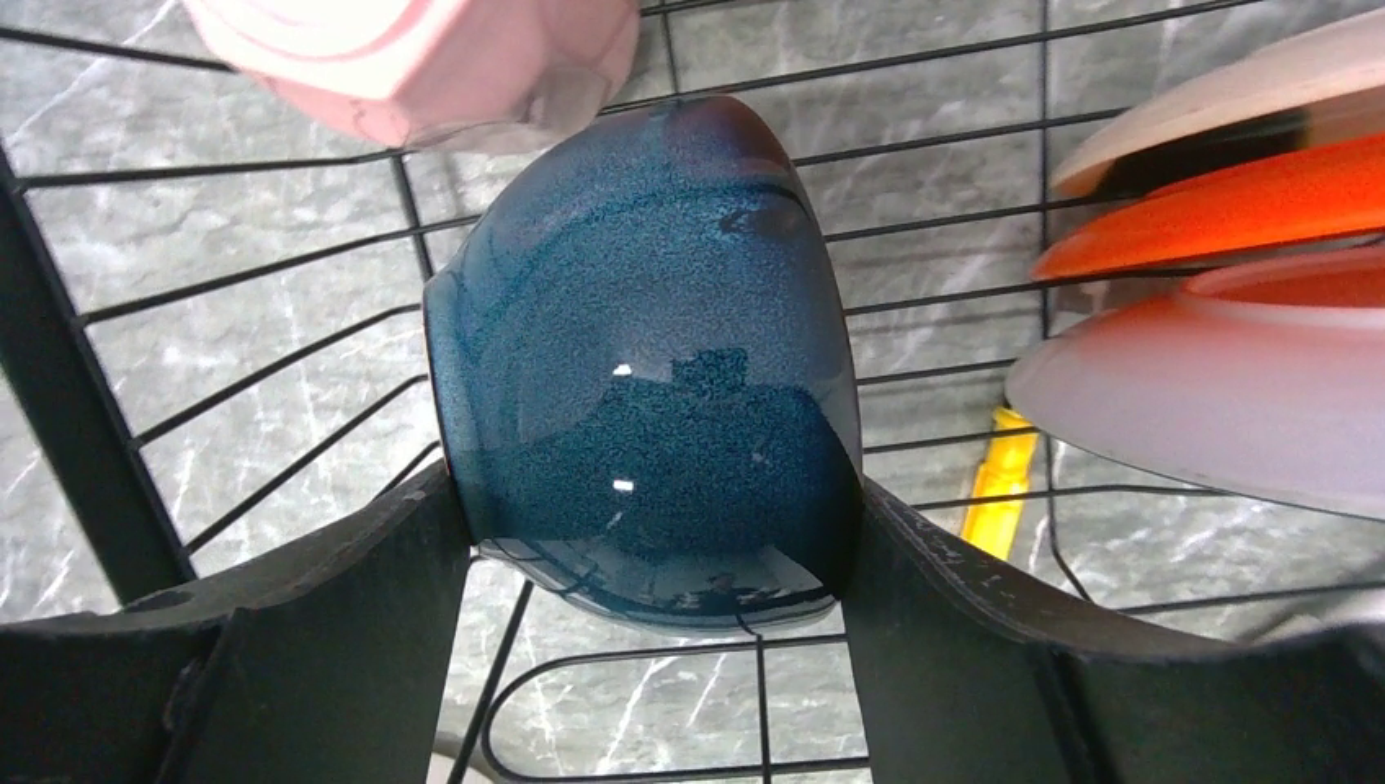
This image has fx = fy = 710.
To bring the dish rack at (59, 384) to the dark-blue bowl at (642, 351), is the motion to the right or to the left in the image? right
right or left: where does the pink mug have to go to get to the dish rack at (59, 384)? left
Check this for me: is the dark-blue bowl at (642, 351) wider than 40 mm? Yep
